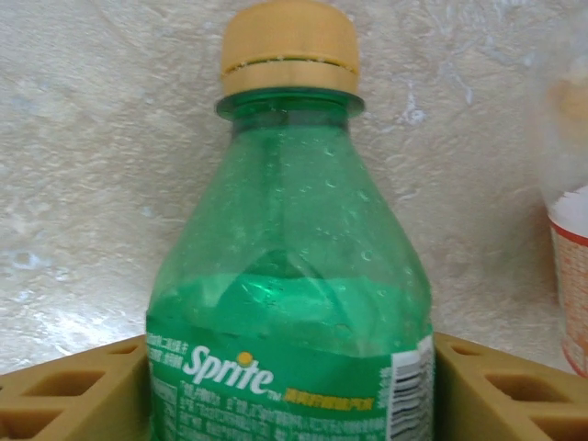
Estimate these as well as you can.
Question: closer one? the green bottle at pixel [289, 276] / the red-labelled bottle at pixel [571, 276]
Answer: Between the green bottle at pixel [289, 276] and the red-labelled bottle at pixel [571, 276], the one more in the foreground is the green bottle.

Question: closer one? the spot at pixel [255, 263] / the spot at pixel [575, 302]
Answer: Between the spot at pixel [255, 263] and the spot at pixel [575, 302], the one more in the foreground is the spot at pixel [255, 263].

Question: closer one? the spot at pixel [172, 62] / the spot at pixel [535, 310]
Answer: Between the spot at pixel [172, 62] and the spot at pixel [535, 310], the one more in the foreground is the spot at pixel [172, 62].

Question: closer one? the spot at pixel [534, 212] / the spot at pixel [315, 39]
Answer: Between the spot at pixel [534, 212] and the spot at pixel [315, 39], the one more in the foreground is the spot at pixel [315, 39].

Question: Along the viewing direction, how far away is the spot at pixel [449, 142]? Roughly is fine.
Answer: The spot at pixel [449, 142] lies at roughly 105 mm from the camera.

